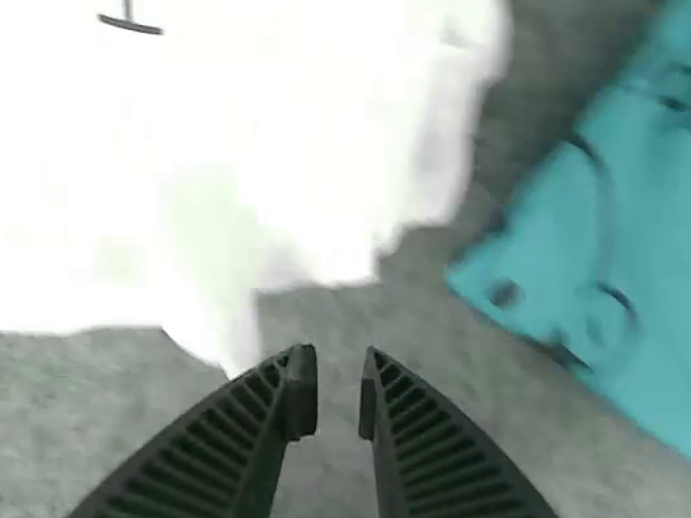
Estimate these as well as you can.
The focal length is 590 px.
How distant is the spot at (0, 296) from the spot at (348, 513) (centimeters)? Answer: approx 15.0 centimeters
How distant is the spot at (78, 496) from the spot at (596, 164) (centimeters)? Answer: approx 22.0 centimeters
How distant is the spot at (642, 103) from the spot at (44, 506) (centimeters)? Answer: approx 25.4 centimeters
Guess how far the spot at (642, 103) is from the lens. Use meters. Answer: Roughly 0.175 meters from the viewpoint.
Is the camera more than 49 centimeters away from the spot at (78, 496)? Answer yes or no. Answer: No
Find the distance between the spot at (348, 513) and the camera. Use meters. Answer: 0.231 meters or so.
